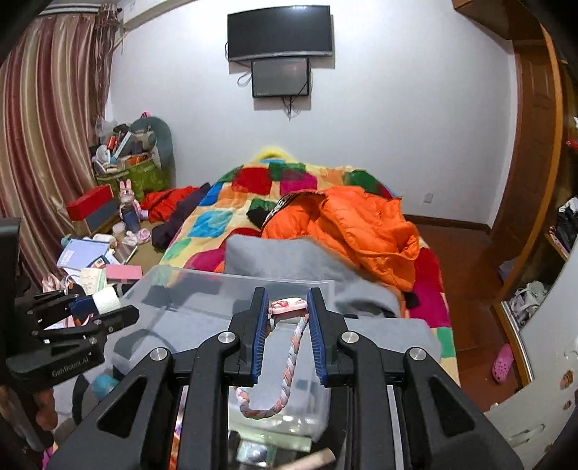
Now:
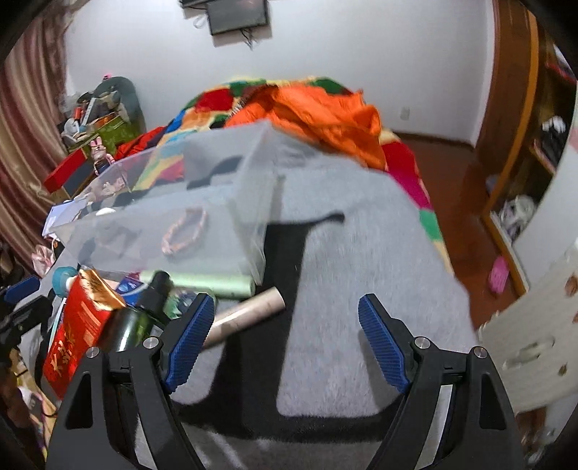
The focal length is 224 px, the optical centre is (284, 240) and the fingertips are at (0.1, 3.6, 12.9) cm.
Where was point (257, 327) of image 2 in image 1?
out of view
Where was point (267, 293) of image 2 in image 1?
[322, 451]
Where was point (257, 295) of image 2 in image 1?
[314, 453]
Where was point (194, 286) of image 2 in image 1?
[261, 441]
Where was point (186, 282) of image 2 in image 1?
[253, 437]
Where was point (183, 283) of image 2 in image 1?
[250, 437]
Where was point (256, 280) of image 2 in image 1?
[314, 439]
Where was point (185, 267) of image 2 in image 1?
[252, 425]
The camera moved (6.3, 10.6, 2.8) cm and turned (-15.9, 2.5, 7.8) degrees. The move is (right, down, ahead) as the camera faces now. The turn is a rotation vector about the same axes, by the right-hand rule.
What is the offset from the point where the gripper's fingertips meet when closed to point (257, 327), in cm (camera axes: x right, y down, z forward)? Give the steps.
Same point in image 1: out of view, so can't triangulate
Depth by eye ~ 14.6 cm
Right of the camera ~ -1.9 cm
Down from the camera ~ 6.0 cm
Offset = (right, down, depth) - fingertips = (-1.9, 6.0, 14.6) - (0.1, 3.6, 12.9) = (-2.0, 2.4, 1.7) cm
Between the fingers? no
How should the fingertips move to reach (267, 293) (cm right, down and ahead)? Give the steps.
Same point in image 1: (322, 451)
Lens distortion: too large to triangulate
Depth by eye ~ 14.9 cm
Right of the camera = (x - centre x) * depth / focal length = (267 - 284) * 14.9 / 224 = -1.1 cm
Down from the camera = (y - centre y) * depth / focal length = (293 - 240) * 14.9 / 224 = 3.5 cm
Offset = (right, down, depth) - fingertips = (-1.1, 3.5, 14.9) - (0.1, 3.6, 12.9) = (-1.2, -0.1, 2.0) cm
Between the fingers? no
